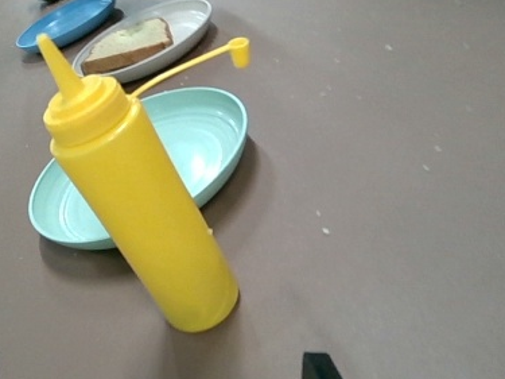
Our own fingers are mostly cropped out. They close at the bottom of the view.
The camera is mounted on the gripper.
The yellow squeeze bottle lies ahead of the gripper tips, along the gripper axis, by 0.068 m.
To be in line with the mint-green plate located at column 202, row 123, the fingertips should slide 0.026 m to the right.
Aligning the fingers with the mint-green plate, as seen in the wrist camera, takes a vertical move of 0.069 m up.
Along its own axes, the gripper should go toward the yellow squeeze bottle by 0.024 m to the left and 0.065 m up.
